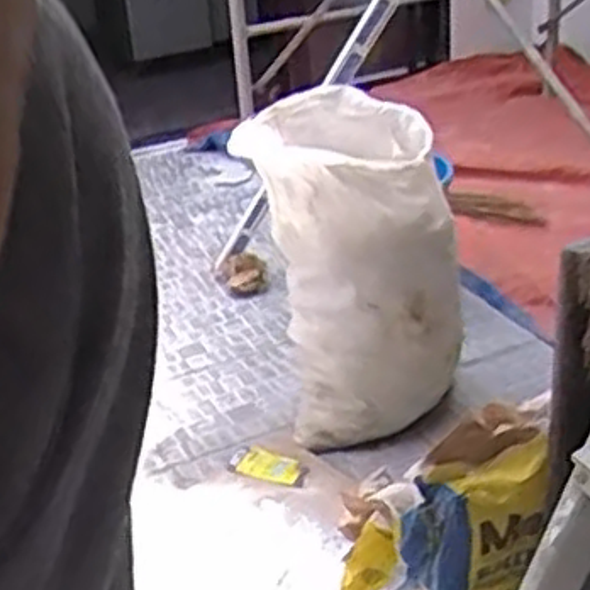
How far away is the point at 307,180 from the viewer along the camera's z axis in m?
1.730

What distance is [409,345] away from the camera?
1.824 metres

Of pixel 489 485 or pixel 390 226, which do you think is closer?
pixel 489 485

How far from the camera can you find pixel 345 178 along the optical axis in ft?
5.468

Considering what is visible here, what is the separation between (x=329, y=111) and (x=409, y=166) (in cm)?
27.6

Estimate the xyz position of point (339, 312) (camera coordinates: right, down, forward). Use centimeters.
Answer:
(8.6, 3.5, 189.9)

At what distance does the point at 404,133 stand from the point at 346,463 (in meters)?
0.684

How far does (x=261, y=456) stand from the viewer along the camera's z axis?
2.040 meters

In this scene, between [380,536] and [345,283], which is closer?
[380,536]

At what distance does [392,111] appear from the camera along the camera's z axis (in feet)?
5.982

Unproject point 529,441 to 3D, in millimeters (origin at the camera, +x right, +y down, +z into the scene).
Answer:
(254, 159, 1066)

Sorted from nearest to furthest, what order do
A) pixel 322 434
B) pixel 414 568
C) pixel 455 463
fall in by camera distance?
pixel 455 463 → pixel 414 568 → pixel 322 434

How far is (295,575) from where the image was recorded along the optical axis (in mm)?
1687

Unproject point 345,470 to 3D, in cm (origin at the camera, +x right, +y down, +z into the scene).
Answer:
(10.2, 35.5, 198.4)

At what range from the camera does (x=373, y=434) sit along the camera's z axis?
213.6 centimetres

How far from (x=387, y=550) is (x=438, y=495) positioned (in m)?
0.242

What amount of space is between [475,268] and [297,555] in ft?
4.437

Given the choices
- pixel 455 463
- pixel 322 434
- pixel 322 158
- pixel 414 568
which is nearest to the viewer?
pixel 455 463

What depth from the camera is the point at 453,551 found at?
1088mm

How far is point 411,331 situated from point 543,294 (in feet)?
2.647

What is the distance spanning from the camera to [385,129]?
6.049 feet

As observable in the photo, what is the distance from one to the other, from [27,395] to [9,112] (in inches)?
2.04
